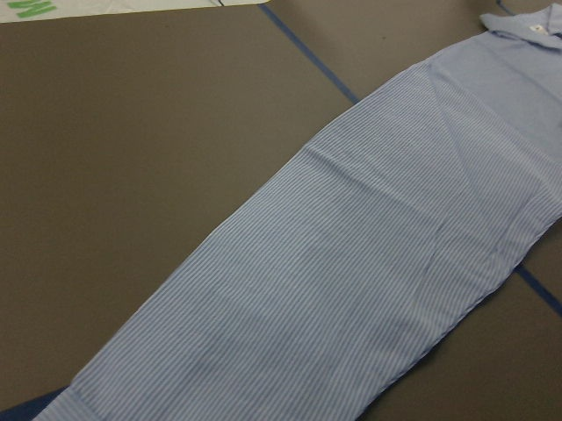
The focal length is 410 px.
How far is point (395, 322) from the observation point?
25.2cm

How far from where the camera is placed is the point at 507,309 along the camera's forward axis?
10.75 inches

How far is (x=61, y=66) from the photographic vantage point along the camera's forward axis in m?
0.381

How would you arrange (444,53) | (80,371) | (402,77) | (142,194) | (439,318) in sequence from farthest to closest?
(444,53)
(402,77)
(142,194)
(439,318)
(80,371)

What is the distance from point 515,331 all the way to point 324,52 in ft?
1.138

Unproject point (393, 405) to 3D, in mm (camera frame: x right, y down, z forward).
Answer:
(61, 105, 222)

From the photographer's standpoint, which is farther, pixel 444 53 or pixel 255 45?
pixel 444 53

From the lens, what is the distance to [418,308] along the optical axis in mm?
263

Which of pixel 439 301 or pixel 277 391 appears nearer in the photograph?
pixel 277 391

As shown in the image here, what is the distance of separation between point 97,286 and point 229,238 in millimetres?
86

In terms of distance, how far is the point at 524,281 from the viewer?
0.291m

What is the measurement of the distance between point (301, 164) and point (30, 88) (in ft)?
0.805

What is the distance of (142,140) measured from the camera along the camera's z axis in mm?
330

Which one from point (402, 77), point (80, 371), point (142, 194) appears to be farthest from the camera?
point (402, 77)

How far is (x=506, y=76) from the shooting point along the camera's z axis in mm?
489

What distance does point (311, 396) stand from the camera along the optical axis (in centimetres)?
21.5

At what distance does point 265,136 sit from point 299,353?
0.195 meters

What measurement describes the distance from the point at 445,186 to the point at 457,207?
0.077 ft

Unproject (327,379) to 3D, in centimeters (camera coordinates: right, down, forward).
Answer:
(2.5, 9.1, 22.3)

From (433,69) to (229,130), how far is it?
26.6 cm

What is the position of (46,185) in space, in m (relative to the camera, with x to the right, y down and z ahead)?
(-0.165, -0.019, 0.287)

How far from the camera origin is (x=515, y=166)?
0.374m

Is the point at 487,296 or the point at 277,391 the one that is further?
the point at 487,296
